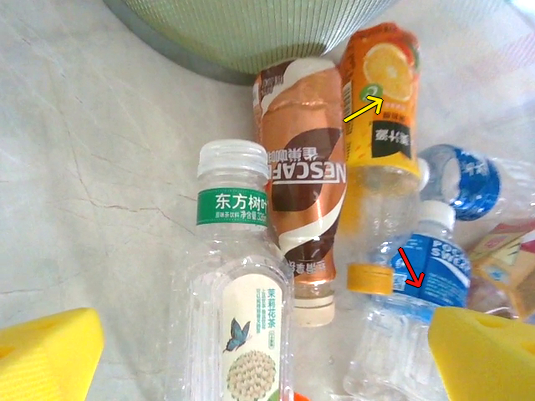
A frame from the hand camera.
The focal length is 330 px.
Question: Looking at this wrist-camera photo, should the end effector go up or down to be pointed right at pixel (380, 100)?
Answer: Up

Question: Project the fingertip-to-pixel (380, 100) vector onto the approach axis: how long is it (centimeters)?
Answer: 17.5 cm

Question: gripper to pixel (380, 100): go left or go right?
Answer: Right

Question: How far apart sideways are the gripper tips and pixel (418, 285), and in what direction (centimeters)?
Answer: Right 10.5 cm

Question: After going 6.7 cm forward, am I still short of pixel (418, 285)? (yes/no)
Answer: Yes

